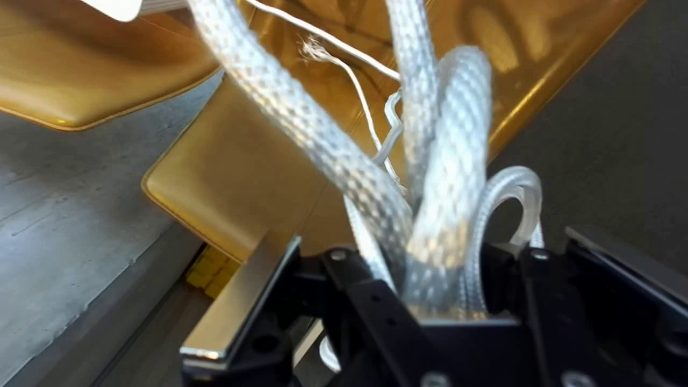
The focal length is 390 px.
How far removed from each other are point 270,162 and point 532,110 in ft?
1.254

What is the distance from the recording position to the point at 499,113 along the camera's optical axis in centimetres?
58.2

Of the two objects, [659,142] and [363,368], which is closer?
[363,368]

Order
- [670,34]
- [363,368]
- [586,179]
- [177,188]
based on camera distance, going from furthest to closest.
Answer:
[586,179] → [670,34] → [177,188] → [363,368]

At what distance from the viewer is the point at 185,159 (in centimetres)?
47.9

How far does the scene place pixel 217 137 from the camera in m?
0.522

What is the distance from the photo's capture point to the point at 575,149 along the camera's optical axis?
1.358 metres

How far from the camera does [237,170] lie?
51.1cm

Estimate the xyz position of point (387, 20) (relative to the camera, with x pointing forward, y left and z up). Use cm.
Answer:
(55.7, -6.2, 24.7)

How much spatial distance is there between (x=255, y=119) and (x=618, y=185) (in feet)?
4.445

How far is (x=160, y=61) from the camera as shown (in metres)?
0.536

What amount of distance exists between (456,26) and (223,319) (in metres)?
0.556

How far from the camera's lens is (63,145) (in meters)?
0.618

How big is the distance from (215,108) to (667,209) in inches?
61.67

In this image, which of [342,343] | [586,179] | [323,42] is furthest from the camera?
[586,179]

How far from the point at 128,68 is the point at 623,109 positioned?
1.422 meters

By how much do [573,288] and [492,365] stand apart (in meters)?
0.034

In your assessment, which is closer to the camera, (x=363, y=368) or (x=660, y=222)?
(x=363, y=368)

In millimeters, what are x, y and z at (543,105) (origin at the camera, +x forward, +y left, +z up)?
(564, -286, 128)

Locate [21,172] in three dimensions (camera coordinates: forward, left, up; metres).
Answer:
(0.563, 0.461, 0.032)

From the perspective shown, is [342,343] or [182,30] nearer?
[342,343]

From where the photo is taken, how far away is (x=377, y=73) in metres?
0.587

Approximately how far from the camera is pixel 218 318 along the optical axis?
9.5 cm
